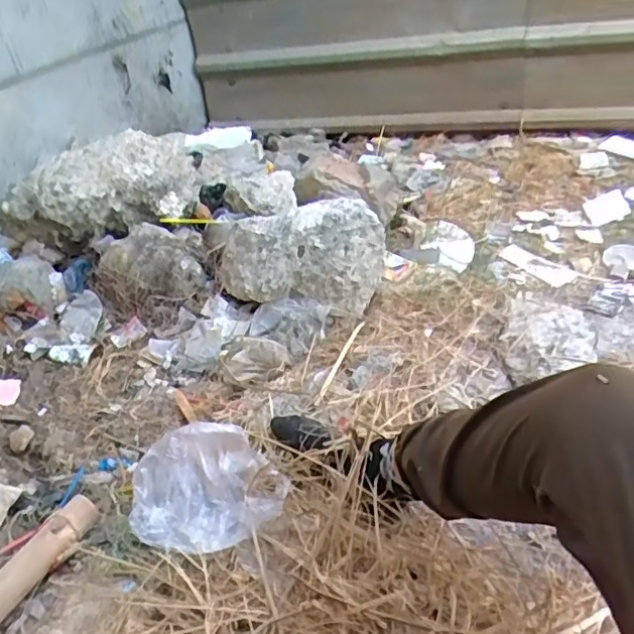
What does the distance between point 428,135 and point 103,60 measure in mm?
1012

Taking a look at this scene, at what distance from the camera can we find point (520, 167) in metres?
1.750

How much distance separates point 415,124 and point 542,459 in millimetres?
1553

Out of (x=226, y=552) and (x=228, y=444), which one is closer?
(x=226, y=552)

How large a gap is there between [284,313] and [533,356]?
467 mm

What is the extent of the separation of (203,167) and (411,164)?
633 millimetres

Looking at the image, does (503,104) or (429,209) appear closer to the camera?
(429,209)

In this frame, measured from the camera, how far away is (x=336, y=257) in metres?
1.161

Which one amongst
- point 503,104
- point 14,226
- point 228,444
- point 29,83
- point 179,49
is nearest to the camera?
point 228,444

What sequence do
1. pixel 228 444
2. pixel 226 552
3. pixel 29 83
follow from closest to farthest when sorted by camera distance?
pixel 226 552
pixel 228 444
pixel 29 83

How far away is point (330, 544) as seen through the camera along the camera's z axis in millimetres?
731

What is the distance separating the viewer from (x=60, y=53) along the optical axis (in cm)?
153.6

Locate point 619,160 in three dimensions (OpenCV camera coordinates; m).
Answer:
(0.841, -0.434, 1.641)

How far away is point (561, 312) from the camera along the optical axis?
1.066m

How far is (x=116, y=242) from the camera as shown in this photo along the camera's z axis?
1.283 m

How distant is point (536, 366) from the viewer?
0.975m

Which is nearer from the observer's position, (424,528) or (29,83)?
(424,528)

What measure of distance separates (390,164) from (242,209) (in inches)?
21.60

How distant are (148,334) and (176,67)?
115.4 cm

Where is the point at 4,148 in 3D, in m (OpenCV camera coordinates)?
(-0.789, -0.424, 1.448)

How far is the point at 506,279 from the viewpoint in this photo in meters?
1.324

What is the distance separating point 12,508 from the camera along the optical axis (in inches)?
32.98

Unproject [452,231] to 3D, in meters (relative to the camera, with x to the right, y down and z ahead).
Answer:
(0.343, -0.217, 1.484)
